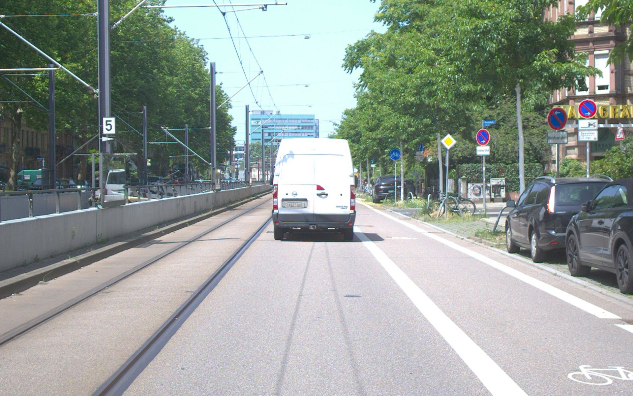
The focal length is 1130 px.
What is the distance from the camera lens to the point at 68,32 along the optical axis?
65166mm

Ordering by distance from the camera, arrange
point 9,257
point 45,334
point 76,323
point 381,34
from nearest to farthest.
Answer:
point 45,334 → point 76,323 → point 9,257 → point 381,34

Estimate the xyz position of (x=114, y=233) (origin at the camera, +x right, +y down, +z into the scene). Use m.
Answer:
(-4.37, 0.85, 24.75)

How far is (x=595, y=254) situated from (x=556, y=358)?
7.15 metres

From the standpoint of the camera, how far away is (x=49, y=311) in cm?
1313

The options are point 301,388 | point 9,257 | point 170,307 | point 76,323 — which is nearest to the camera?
point 301,388

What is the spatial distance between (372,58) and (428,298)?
4738 centimetres

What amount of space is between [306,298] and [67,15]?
64.1 meters

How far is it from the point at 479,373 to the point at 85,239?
1354cm

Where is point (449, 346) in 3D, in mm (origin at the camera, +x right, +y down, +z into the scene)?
(1262, 1409, 10515)

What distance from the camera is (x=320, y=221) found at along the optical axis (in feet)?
87.3

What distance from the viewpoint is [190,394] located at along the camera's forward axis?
8.14m

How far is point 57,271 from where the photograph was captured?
55.9 ft

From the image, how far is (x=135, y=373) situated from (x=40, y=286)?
7.14 m

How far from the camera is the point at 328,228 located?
26.6m

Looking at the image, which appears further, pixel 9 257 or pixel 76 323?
pixel 9 257

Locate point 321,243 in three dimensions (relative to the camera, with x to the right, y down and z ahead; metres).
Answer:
(0.16, 1.15, 26.46)

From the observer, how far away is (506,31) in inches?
1003

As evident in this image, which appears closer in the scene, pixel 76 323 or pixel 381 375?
pixel 381 375

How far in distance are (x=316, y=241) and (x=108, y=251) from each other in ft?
22.5

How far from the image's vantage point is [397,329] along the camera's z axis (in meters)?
11.6

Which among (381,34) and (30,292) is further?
(381,34)

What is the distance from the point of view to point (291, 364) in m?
9.45
